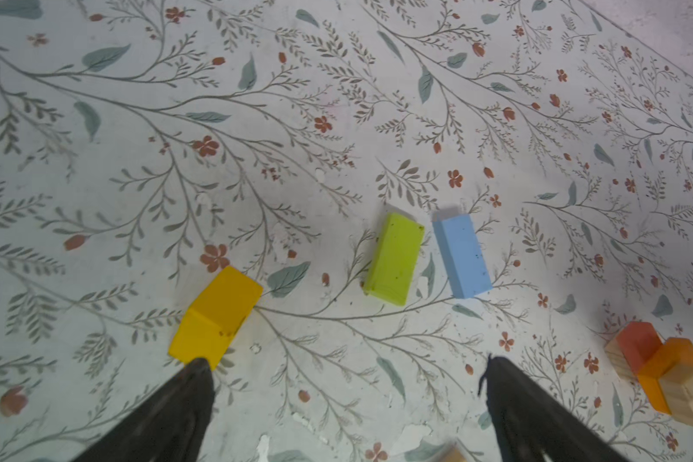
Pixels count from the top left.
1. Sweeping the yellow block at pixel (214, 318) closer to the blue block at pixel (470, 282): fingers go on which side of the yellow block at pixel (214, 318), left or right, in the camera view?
left
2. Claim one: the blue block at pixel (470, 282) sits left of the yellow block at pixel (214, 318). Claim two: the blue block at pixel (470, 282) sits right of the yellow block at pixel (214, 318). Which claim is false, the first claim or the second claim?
the first claim
